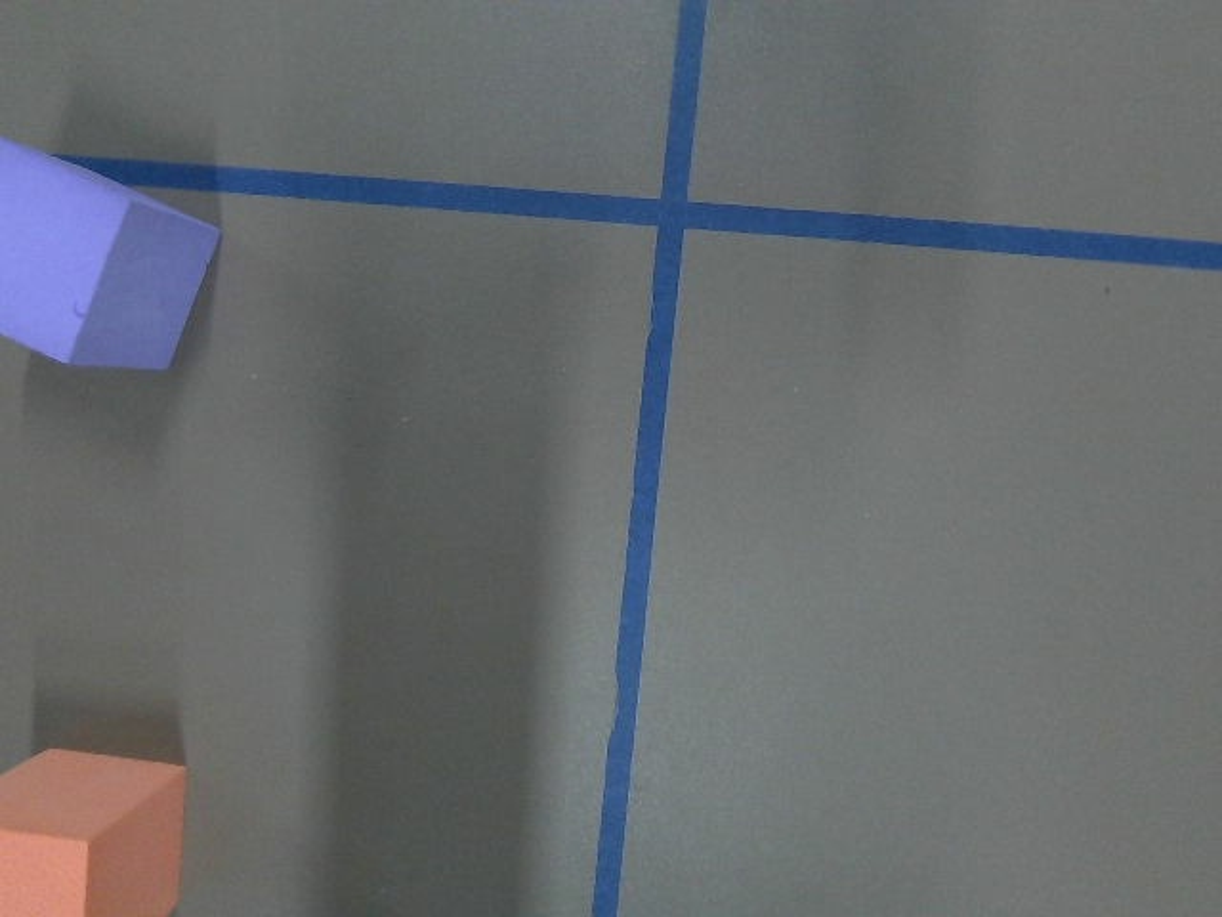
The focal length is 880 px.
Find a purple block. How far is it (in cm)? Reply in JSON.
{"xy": [104, 266], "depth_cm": 29.2}
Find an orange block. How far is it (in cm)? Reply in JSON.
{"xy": [90, 822], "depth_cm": 31.6}
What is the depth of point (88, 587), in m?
0.362
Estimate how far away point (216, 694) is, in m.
0.362
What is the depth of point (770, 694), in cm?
34.8
